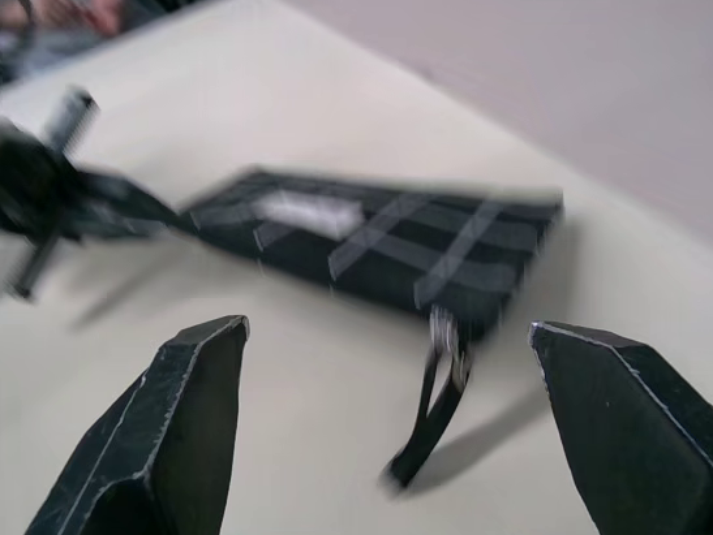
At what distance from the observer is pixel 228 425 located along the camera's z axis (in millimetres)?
82

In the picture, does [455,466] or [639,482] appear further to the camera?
[455,466]

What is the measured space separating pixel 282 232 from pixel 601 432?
0.20 m

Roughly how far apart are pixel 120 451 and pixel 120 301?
0.26 meters

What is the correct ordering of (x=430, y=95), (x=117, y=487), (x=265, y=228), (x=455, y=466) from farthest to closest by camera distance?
(x=430, y=95)
(x=265, y=228)
(x=455, y=466)
(x=117, y=487)

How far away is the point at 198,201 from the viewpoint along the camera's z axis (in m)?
0.32

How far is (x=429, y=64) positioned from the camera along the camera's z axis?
0.41 m

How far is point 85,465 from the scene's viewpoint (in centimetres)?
5.8

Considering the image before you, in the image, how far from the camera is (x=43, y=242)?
0.28 meters

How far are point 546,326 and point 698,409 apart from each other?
0.113ft

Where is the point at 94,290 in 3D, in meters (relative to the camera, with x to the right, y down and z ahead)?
(-0.156, 0.014, 0.301)

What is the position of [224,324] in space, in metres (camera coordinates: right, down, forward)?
(-0.024, 0.010, 0.093)

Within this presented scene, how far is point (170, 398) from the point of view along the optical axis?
0.215ft

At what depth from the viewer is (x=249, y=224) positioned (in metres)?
0.27

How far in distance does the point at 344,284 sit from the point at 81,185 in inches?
6.82

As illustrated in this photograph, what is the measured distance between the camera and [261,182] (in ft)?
1.05

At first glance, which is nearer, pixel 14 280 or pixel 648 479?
pixel 648 479

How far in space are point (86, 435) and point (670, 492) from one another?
0.07m

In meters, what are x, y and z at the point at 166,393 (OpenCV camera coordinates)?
(-0.025, 0.017, 0.067)

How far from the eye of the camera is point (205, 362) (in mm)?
76

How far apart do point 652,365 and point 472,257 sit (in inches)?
5.56

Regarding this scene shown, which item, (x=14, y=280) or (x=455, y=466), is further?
(x=14, y=280)

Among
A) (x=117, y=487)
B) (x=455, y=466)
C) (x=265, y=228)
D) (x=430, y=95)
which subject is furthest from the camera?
(x=430, y=95)
